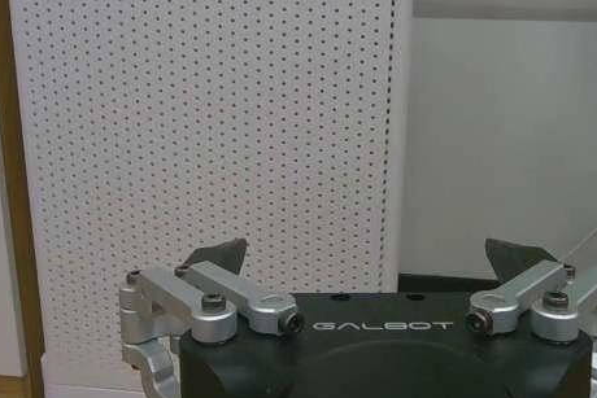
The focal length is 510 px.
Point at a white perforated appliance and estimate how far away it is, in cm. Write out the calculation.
Position in the image: (197, 73)
Edge pixels: (21, 99), (402, 99)
Span in pixels = 402 − 21 = 381 px
Real span ≈ 53.6 cm
Distance = focal length × real span / span in pixels = 510 × 53.6 / 381 = 71.7 cm
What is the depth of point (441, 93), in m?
1.179
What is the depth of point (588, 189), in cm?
118.9
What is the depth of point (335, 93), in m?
0.673
